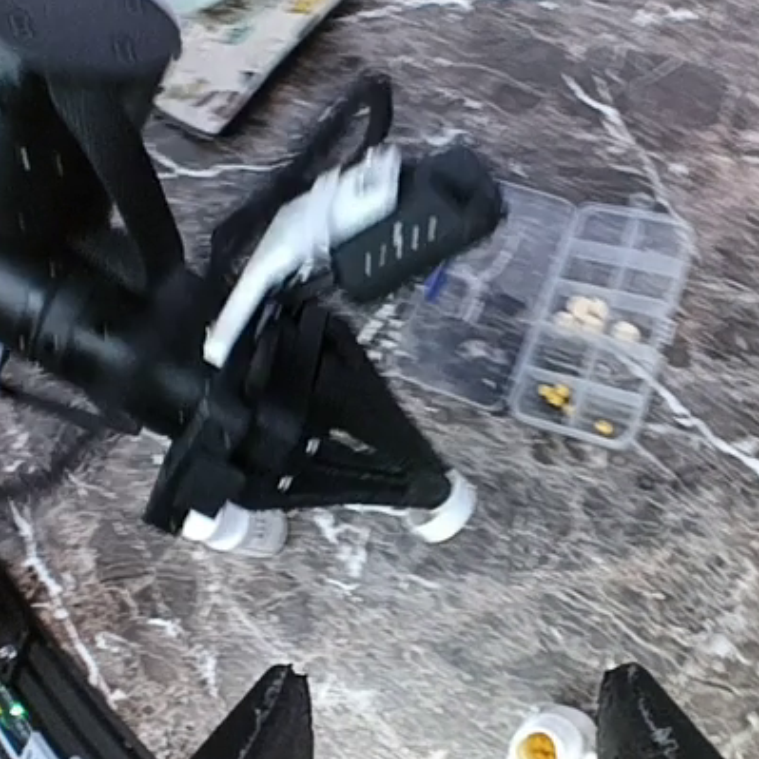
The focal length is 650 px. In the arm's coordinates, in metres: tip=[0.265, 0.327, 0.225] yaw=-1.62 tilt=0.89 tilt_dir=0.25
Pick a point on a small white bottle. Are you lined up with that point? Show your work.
Small white bottle: at (238, 531)
Spot straight below the gripper: (614, 644)
Error right in the image ≈ -0.188 m
Error up in the image ≈ 0.058 m
Image right, in the arm's axes = (cos(yaw), sin(yaw)) = (cos(-1.62), sin(-1.62)) = (-0.049, -0.999)
Image up, in the arm's axes = (-sin(yaw), cos(yaw)) = (0.999, -0.049)
Move = error right × image right + error up × image up = -0.188 × (-0.049, -0.999) + 0.058 × (0.999, -0.049) = (0.067, 0.185) m
Goal = tip + move = (0.265, 0.327) + (0.067, 0.185) = (0.332, 0.512) m
Length of the move = √(0.067² + 0.185²) = 0.197 m
Lined up (within 0.02 m)? 0.197 ≥ 0.02, so no
